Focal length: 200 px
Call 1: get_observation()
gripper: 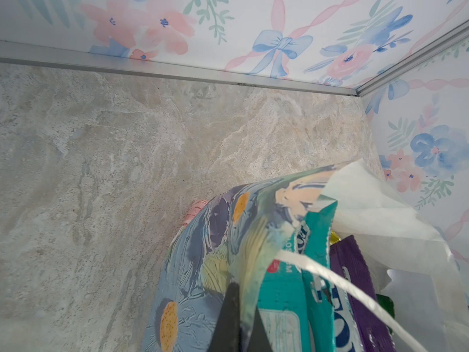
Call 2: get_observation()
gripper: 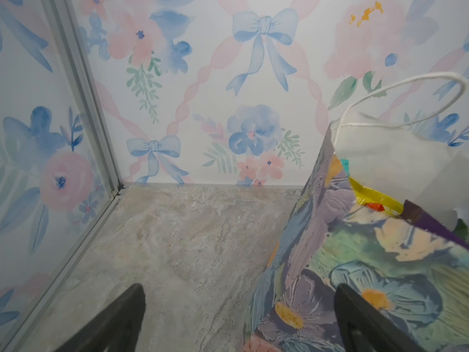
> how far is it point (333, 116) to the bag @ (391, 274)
Roughly 50.9 centimetres.
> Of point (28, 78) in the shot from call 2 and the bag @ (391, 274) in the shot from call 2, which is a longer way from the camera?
Point (28, 78) in the shot from call 2.
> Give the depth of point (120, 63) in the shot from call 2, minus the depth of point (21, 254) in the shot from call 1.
24.6 centimetres.
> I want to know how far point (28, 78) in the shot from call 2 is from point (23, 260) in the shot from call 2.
Roughly 29.0 centimetres.
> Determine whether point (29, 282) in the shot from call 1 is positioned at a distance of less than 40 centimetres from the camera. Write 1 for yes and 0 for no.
1
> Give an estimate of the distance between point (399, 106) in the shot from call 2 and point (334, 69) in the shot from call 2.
Roughly 22.7 centimetres.
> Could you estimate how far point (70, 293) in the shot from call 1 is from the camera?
Roughly 22.9 centimetres.
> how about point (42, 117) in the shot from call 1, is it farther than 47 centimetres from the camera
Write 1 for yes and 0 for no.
0
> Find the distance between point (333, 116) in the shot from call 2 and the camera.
Roughly 54.0 centimetres.
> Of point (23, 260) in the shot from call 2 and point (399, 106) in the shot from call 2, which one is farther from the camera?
Point (399, 106) in the shot from call 2.
